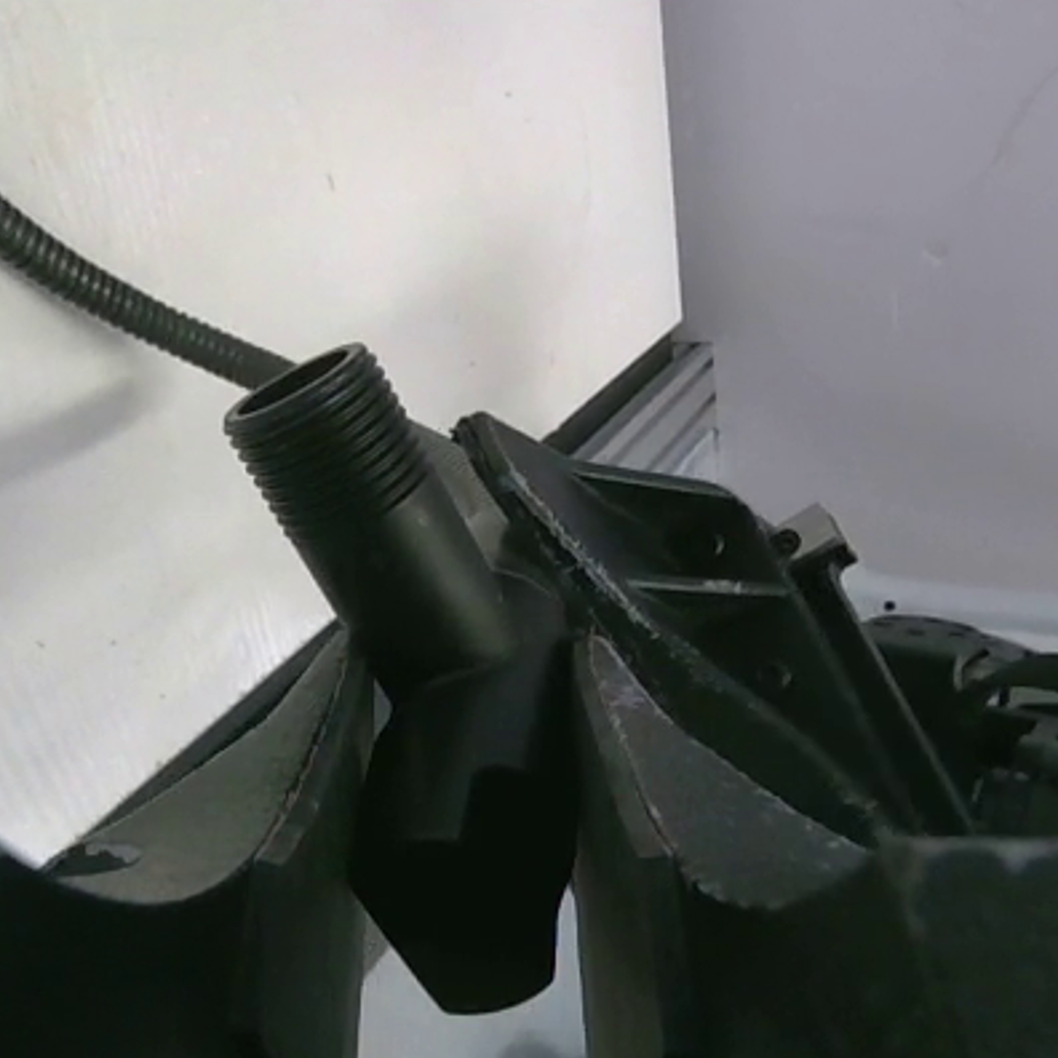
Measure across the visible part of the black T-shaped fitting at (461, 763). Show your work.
Real span ~ 7.9 cm
Endpoints: (347, 348), (526, 997)
Apparent span = sqrt((526 - 347)**2 + (997 - 348)**2) = 673 px
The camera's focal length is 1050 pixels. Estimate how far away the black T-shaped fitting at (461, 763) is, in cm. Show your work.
Distance from the camera = focal length * real span / apparent span = 1050 * 7.9 / 673 = 12.3 cm
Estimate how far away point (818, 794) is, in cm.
17.7
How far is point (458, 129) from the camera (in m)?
0.48
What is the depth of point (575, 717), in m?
0.12
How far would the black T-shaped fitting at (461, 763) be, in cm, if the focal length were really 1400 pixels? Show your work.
Distance from the camera = focal length * real span / apparent span = 1400 * 7.9 / 673 = 16.4 cm
